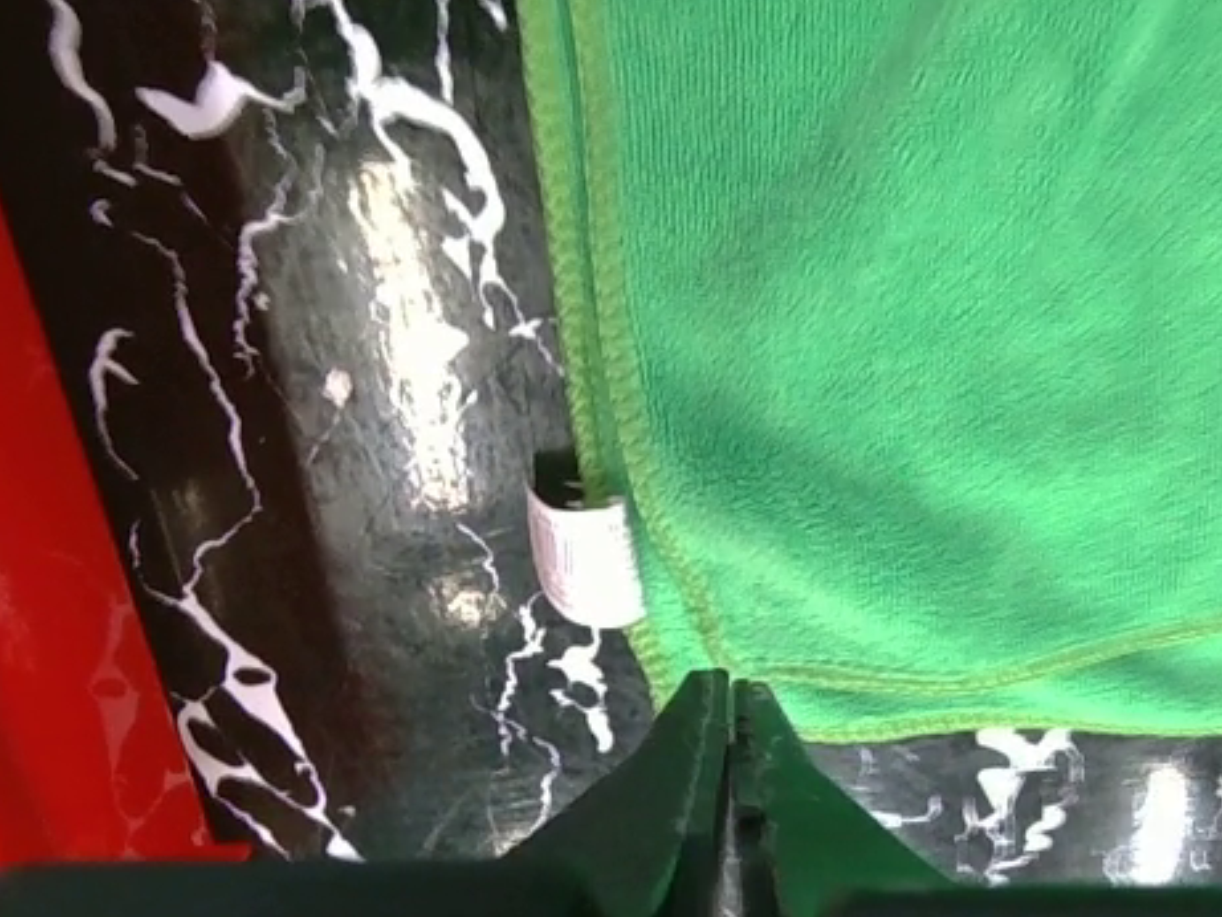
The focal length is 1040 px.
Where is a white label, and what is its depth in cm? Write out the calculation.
Position in the image: (587, 539)
Opposite edges: (533, 564), (631, 552)
Apparent span = √((631 - 533)² + (564 - 552)²) = 99 px
Actual span ≈ 1.9 cm
Distance from the camera = focal length × actual span / apparent span = 1040 × 1.9 / 99 = 20.0 cm
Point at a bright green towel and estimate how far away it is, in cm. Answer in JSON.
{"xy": [1085, 300], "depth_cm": 17.8}
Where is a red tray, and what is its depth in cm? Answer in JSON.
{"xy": [1, 592], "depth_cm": 14.5}
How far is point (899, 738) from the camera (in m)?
0.23
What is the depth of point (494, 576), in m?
0.20
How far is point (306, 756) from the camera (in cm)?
21.8
